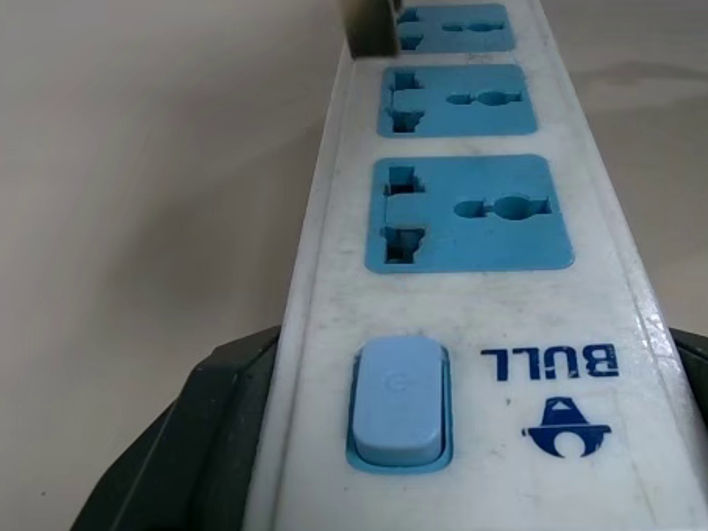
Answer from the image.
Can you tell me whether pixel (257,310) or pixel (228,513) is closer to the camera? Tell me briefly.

Pixel (228,513) is nearer the lens.

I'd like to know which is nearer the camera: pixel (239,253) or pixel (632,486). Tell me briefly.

Going with pixel (632,486).

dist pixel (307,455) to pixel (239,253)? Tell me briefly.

Straight line: 3.3 inches.

